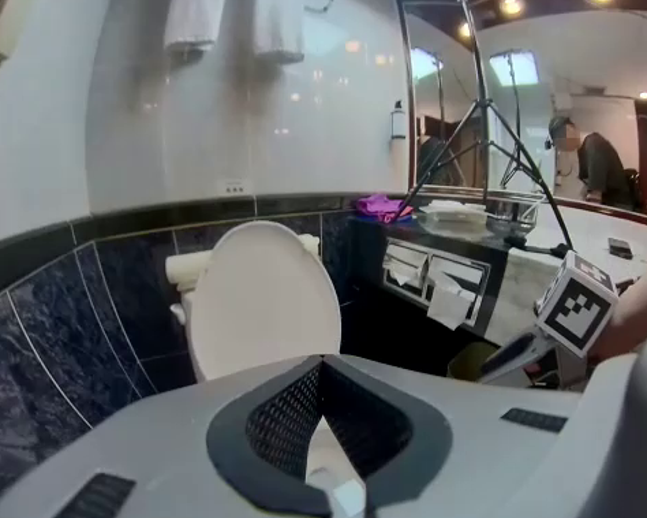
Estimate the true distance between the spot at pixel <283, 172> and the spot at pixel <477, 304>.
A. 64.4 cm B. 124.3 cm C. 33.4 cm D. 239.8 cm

A.

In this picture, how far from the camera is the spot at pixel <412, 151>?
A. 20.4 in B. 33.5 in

B.

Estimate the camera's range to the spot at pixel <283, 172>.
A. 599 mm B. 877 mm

A.

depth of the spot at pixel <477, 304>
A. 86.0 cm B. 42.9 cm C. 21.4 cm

B.

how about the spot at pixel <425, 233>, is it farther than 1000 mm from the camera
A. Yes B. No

B.

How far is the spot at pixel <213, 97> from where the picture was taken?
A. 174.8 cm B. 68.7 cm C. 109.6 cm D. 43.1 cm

D.

